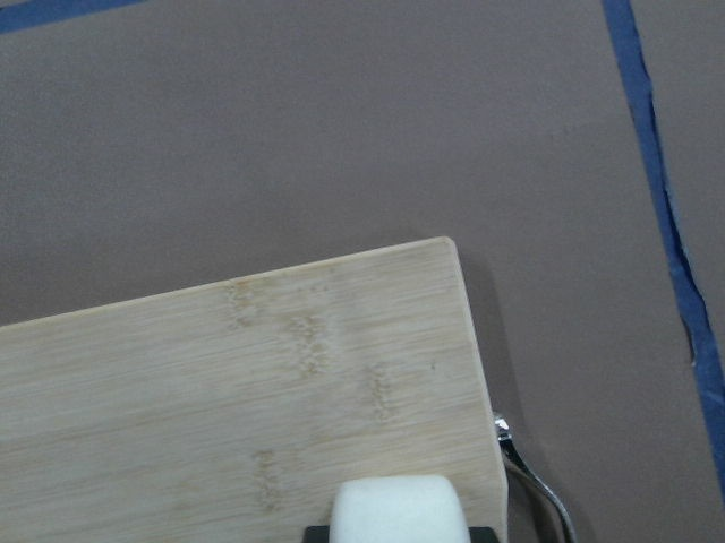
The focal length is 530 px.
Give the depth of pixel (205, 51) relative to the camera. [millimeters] 185 mm
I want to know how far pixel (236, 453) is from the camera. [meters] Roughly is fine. 0.16 m
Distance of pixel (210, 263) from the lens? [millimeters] 180 mm
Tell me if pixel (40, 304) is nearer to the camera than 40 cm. Yep
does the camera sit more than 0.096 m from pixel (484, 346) Yep
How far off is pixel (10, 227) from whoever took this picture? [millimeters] 182 mm
